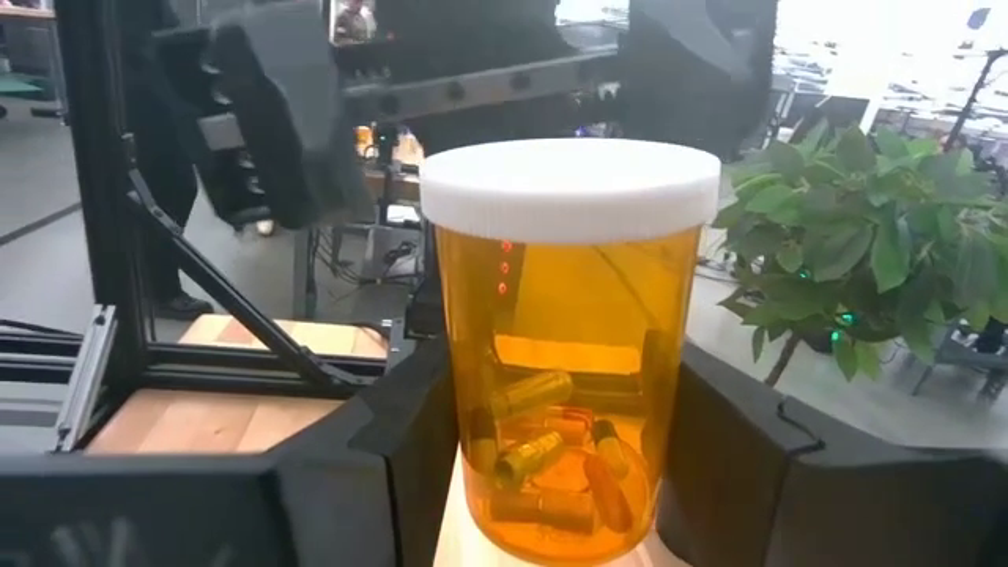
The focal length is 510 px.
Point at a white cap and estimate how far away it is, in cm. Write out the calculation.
Location: (569, 186)
Edges: (419, 190), (717, 190)
Size in the image = 717 - 419 = 298 px
Physical size ≈ 4.3 cm
Depth = focal length × physical size / size in the image = 510 × 4.3 / 298 = 7.4 cm
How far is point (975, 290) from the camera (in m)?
0.316
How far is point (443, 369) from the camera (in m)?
0.088
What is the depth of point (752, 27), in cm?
15.9
